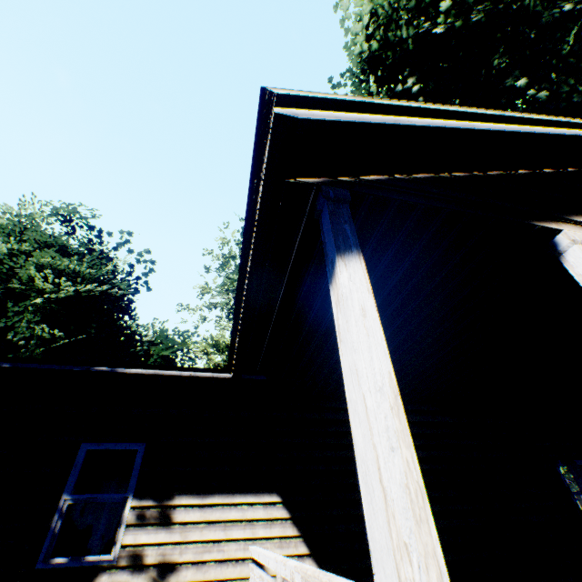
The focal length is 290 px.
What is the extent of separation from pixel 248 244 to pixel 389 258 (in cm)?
149

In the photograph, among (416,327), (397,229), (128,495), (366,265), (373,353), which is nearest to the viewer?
(373,353)

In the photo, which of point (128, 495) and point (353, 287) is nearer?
point (353, 287)

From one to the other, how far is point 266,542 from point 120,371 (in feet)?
12.1

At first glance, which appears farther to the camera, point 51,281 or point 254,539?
point 51,281

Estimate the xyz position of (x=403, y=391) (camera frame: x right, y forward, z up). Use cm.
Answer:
(244, 633, -219)

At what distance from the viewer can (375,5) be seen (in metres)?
8.10

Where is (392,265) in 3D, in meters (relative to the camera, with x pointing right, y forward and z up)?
(1.11, 3.18, 0.28)

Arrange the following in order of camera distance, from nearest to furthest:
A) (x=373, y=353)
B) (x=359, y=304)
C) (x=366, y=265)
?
(x=373, y=353) < (x=359, y=304) < (x=366, y=265)

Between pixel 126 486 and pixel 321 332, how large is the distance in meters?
13.7

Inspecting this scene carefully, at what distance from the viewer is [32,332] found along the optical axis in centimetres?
2438

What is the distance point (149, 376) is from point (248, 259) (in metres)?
3.31

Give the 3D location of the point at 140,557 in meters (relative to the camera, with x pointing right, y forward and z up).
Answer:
(-2.25, 4.35, -3.99)

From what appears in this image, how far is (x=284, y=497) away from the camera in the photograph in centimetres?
520

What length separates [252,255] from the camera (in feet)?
9.25

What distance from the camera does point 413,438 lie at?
20.9 feet

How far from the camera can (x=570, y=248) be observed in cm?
282

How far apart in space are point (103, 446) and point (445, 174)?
663cm

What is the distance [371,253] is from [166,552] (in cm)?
536

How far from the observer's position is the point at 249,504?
5035 mm

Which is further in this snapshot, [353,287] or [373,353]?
[353,287]

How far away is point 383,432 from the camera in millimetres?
1261

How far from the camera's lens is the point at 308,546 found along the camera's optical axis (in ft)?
15.9
